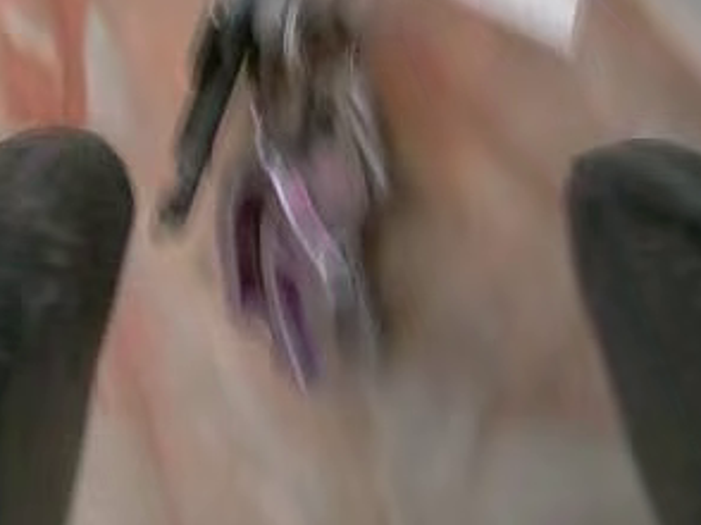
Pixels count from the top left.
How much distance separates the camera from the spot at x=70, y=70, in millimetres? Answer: It's about 250 mm away.
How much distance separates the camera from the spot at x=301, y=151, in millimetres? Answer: It's about 192 mm away.
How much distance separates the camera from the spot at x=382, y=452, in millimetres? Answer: It's about 224 mm away.
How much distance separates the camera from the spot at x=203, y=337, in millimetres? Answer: It's about 259 mm away.
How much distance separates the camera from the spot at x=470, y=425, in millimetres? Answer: It's about 199 mm away.
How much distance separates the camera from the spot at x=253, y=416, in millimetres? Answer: It's about 258 mm away.
